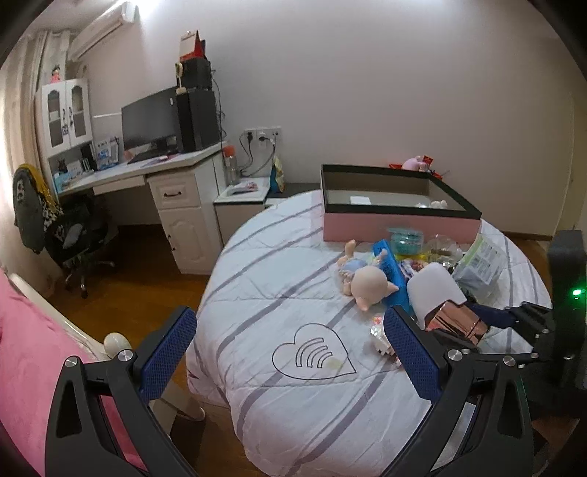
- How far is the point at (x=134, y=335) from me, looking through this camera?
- roughly 96.7 centimeters
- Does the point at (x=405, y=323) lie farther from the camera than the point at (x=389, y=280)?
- nope
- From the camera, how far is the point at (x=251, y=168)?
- roughly 147.7 centimeters
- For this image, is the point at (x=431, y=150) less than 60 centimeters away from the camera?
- nope
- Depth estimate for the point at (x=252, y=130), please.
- roughly 134.5 centimeters
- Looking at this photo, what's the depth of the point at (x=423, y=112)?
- roughly 114.2 centimeters
